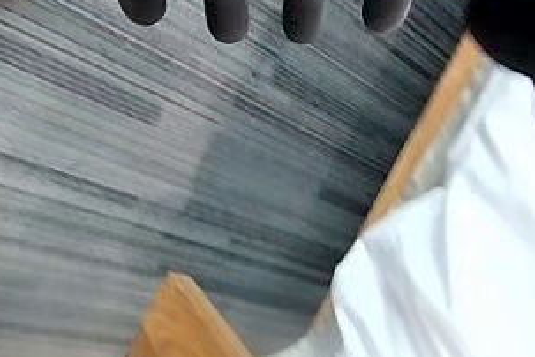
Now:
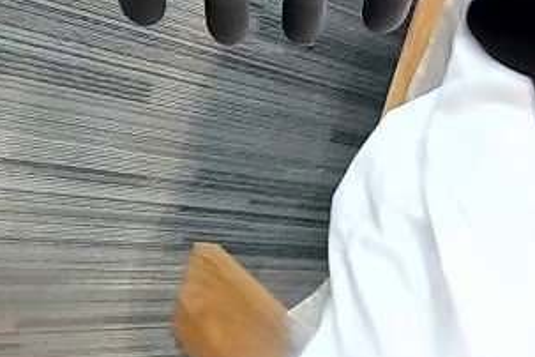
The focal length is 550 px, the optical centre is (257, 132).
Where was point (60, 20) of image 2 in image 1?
[89, 30]
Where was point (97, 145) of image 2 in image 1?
[96, 158]
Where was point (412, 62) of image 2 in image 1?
[425, 138]
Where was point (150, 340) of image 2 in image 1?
out of view
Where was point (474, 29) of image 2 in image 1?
on the gripper
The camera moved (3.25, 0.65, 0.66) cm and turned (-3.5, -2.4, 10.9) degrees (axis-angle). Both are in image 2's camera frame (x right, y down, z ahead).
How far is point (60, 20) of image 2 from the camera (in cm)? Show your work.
In image 1: (89, 30)
Lens distortion: small
Without the rotation = (89, 30) rotated by (3.5, 2.4, -10.9) degrees = (93, 28)
Shift in x = 93 - 60 = 33 px
Pixels from centre = 93 - 257 = -164 px
Depth = (focal length * move right - pixels from centre * move ahead) / shift = (550 * 3.25 - (-164) * 0.66) / 33 = (1787.5 - (-108.24)) / 33 = 1895.74 / 33 = 57.4 cm
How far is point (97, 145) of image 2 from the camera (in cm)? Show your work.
In image 1: (96, 158)
Lens distortion: small
Without the rotation = (96, 158) rotated by (3.5, 2.4, -10.9) degrees = (126, 152)
Shift in x = 126 - 97 = 29 px
Pixels from centre = 126 - 257 = -131 px
Depth = (focal length * move right - pixels from centre * move ahead) / shift = (550 * 3.25 - (-131) * 0.66) / 29 = (1787.5 - (-86.46)) / 29 = 1873.96 / 29 = 64.6 cm
